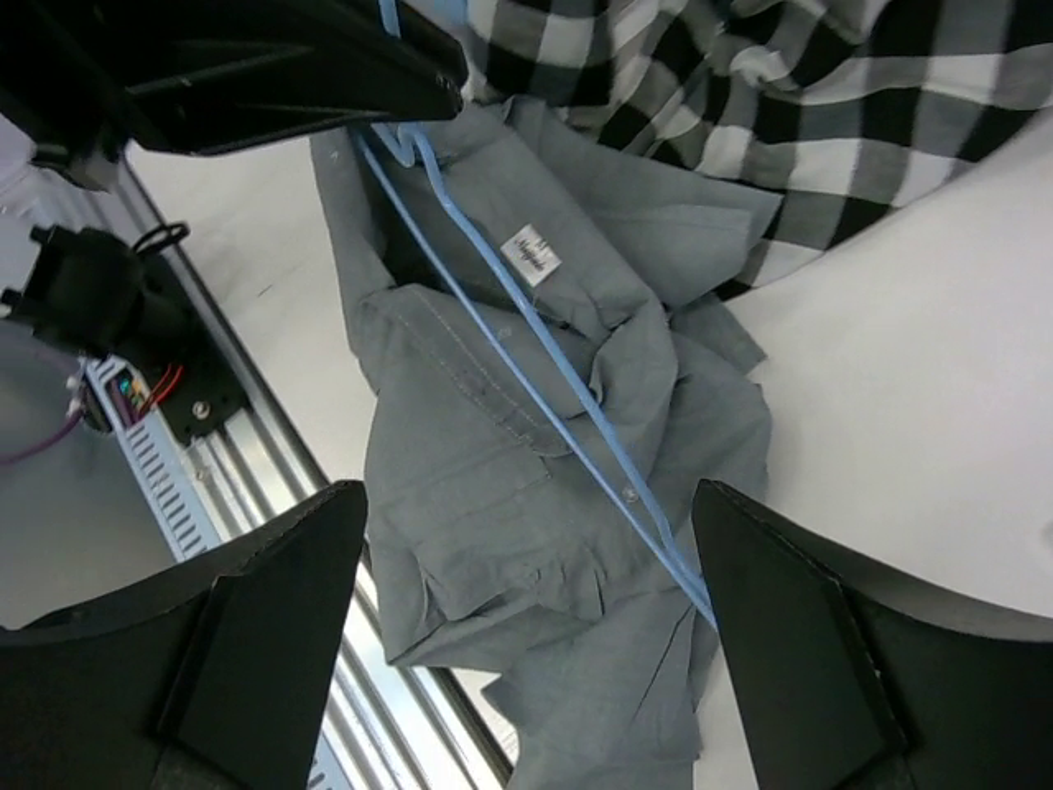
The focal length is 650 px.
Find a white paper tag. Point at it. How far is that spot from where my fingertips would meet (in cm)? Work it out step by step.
Where the fingertips would meet: at (525, 486), depth ≈ 14.9 cm
White paper tag: at (528, 250), depth ≈ 41.6 cm
Forward = object depth - fingertip depth = 41.6 - 14.9 = 26.7 cm
Right of the fingertips ≈ -0.1 cm
Down from the fingertips ≈ -11.7 cm
Straight-line distance = √(forward² + right² + down²) = √(26.7² + (-0.1)² + (-11.7)²) = 29.2 cm
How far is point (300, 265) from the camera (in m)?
0.57
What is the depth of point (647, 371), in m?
0.41
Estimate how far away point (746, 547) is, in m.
0.11
